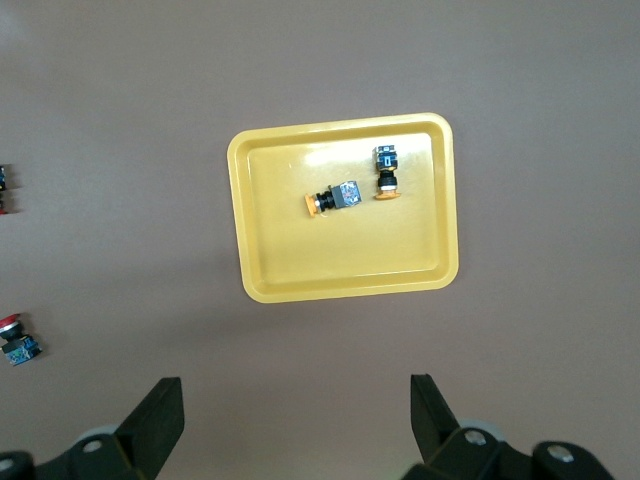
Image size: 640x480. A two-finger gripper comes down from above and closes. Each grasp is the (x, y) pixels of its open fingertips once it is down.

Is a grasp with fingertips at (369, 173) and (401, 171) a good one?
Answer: Yes

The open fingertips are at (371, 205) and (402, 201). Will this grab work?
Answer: No

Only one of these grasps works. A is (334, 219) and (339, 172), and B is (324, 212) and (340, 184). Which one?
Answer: A

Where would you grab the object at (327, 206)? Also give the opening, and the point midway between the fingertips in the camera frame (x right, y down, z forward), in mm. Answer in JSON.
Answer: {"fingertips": [[327, 181], [337, 214]], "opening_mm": 53, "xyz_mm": [16, -66, 596]}

